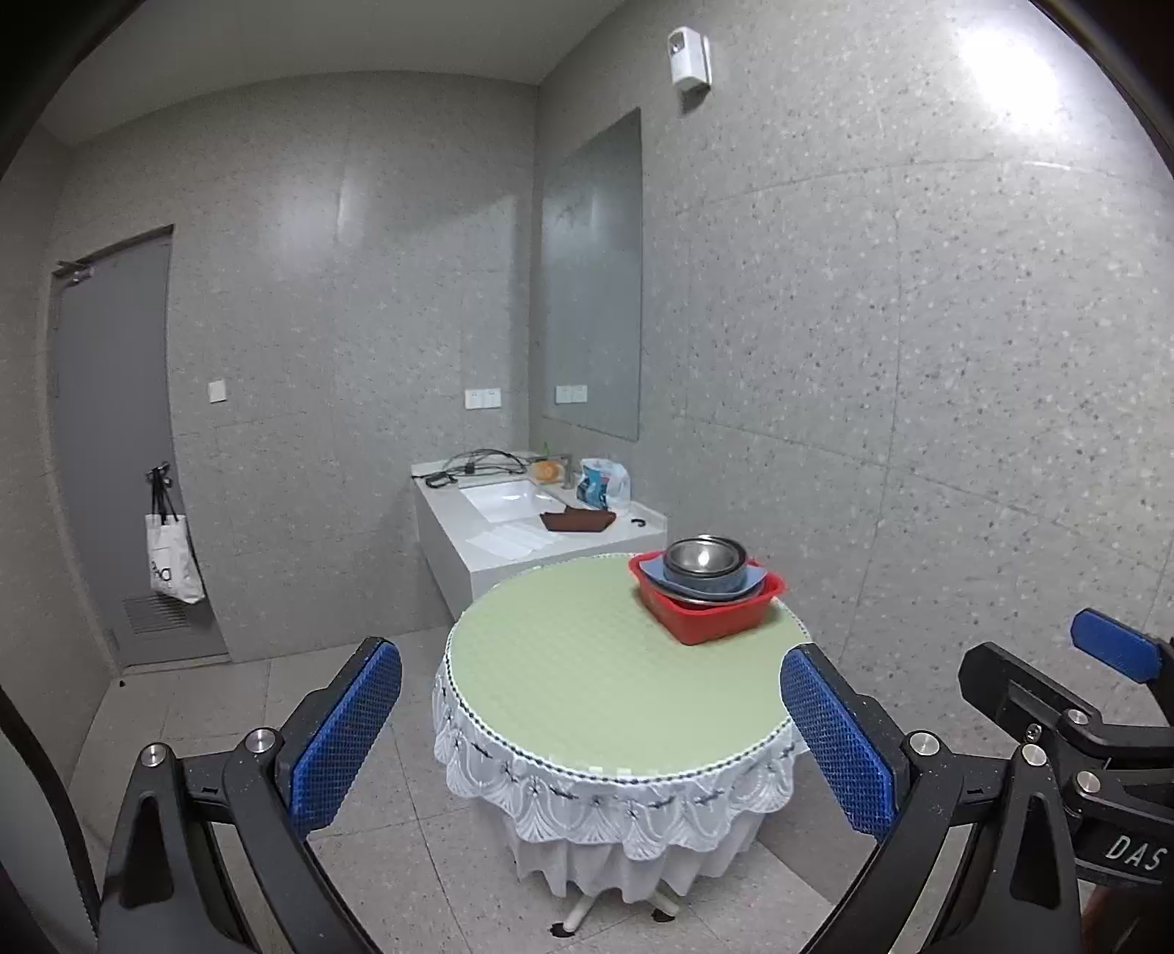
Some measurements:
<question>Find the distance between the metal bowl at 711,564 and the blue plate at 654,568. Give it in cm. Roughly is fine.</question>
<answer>Approx. 10 centimetres</answer>
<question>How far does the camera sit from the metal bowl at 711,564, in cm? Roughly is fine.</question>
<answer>Approx. 74 centimetres</answer>
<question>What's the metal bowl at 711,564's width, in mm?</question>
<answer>Approx. 137 millimetres</answer>
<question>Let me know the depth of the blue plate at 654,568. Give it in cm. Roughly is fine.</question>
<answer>Approx. 77 centimetres</answer>
